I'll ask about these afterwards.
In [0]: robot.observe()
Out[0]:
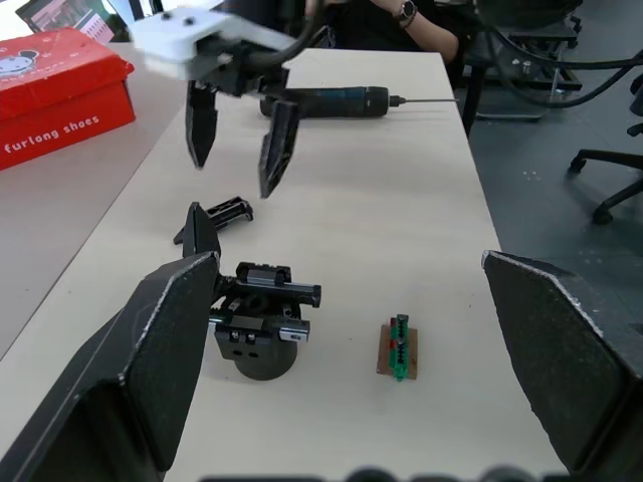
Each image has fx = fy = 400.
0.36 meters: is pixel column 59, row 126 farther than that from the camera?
Yes
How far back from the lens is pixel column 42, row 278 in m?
0.342
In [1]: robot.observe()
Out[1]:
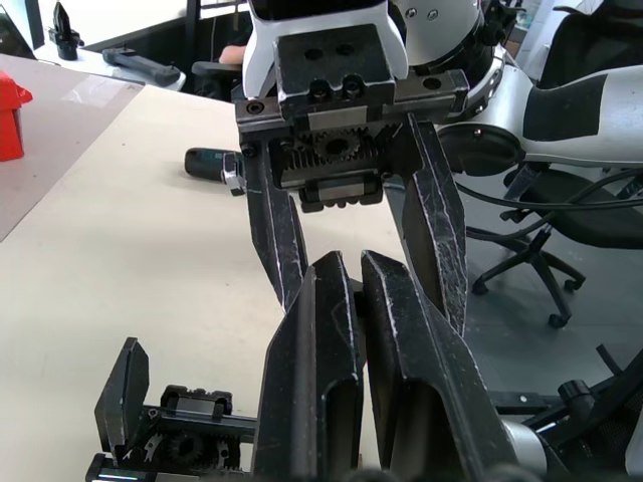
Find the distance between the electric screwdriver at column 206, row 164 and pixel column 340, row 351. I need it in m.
0.438
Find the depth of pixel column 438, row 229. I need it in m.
0.110
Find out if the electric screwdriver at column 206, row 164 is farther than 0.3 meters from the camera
Yes
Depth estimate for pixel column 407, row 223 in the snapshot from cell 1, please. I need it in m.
0.123
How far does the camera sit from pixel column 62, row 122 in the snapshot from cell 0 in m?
0.461
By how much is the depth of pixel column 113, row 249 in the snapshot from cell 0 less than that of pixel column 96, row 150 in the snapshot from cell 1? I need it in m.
0.104
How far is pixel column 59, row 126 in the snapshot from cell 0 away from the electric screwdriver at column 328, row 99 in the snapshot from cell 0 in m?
0.328
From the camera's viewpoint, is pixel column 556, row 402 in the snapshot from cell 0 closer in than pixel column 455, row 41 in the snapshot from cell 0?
Yes
